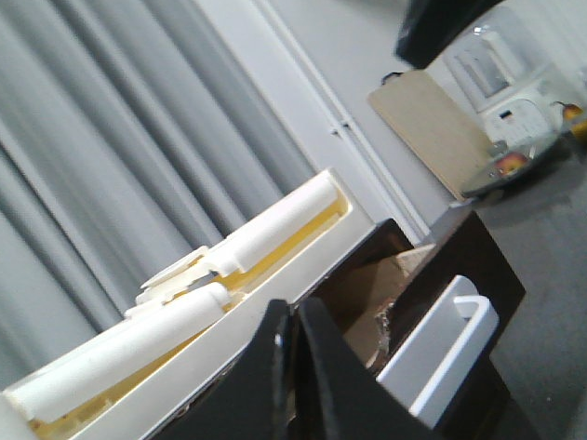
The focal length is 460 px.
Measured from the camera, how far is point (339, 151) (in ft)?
3.926

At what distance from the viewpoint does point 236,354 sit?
0.325 metres

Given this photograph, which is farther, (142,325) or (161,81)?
(161,81)

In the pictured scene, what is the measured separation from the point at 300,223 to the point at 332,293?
6.4cm

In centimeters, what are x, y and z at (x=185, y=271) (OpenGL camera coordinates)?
(-9.0, -4.2, -38.4)

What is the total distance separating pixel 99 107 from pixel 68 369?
0.729 meters

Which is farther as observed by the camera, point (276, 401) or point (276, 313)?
point (276, 313)

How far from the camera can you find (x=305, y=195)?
1.339ft

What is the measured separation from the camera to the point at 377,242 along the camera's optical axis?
1.401 feet

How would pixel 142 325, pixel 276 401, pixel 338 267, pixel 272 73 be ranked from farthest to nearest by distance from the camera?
pixel 272 73 → pixel 338 267 → pixel 142 325 → pixel 276 401

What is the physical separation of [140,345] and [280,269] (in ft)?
0.389

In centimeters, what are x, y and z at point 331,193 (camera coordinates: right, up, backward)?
(3.5, 2.4, -42.1)

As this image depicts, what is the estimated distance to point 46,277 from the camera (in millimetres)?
753

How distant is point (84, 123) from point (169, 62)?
272mm

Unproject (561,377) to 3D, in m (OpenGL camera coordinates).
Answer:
(0.248, -0.145, -0.435)

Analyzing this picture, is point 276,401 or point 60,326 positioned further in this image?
point 60,326

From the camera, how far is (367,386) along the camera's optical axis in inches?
3.02

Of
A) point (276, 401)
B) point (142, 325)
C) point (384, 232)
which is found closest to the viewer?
point (276, 401)

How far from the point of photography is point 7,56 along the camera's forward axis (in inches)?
33.41

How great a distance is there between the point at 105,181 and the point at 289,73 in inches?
23.47

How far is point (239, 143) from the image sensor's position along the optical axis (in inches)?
40.29

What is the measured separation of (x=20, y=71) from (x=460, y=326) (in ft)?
2.917

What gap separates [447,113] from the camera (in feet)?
4.451
